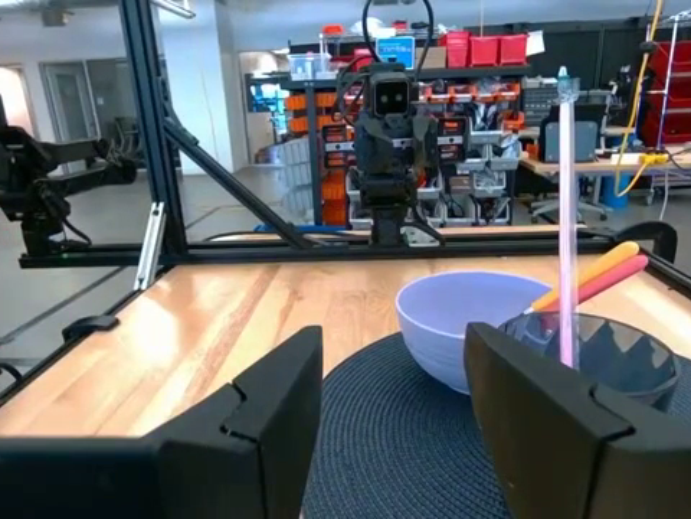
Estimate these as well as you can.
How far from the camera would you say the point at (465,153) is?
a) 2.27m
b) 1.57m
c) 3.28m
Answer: a
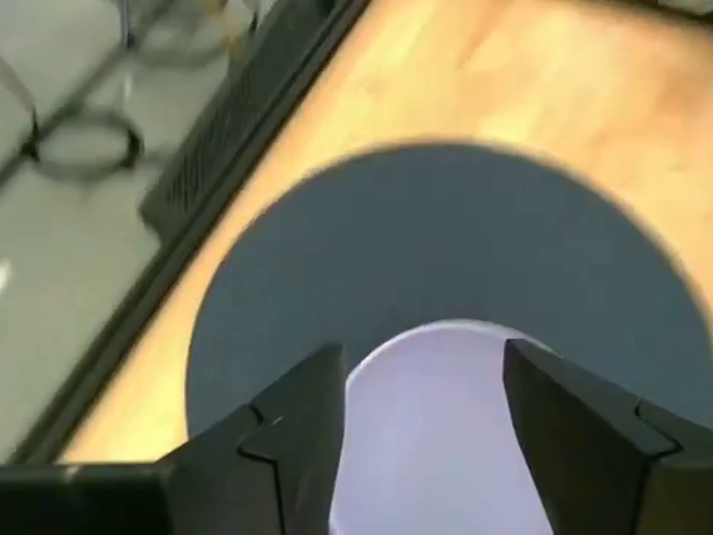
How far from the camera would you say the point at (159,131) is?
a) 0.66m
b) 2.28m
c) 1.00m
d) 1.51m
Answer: d
